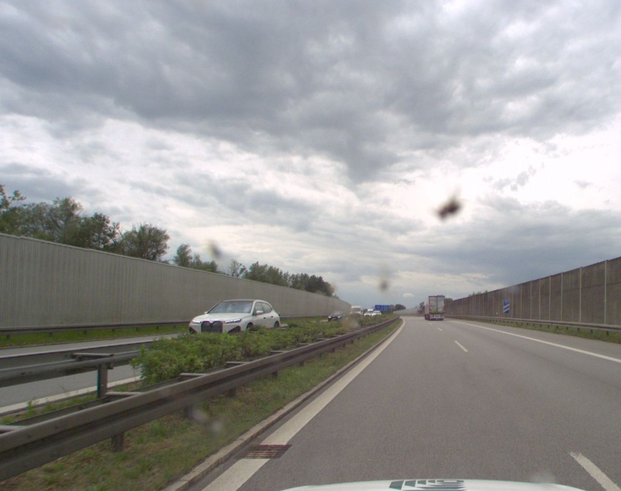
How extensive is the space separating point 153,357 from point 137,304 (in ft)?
80.9

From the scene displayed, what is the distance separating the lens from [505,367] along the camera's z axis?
1071cm

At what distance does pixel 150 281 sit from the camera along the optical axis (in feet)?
107

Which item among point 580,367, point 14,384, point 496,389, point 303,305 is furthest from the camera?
point 303,305

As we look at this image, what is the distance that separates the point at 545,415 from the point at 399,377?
458 centimetres

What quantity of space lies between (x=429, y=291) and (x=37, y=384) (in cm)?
6874

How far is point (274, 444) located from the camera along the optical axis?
17.5 feet

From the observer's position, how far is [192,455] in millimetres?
4678

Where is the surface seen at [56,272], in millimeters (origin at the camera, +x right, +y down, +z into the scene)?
(-11478, 1482, 25176)

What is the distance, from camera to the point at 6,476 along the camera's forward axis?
10.7 feet

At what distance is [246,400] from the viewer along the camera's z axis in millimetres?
7274

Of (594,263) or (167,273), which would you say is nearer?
(594,263)

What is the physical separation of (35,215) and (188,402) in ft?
246

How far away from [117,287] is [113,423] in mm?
26716

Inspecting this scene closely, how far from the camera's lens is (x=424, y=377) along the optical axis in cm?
973

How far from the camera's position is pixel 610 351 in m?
13.4

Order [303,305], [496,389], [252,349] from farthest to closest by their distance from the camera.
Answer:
[303,305], [252,349], [496,389]

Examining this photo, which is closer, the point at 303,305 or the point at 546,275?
the point at 546,275

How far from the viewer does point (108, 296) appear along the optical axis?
1125 inches

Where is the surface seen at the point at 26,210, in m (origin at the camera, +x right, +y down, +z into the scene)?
(-36.40, -3.81, 73.50)

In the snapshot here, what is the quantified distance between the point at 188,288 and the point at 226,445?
33.0 meters

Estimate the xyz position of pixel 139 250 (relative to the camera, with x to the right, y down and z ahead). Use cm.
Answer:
(-2821, 154, 9000)

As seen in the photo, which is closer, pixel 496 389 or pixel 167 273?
pixel 496 389
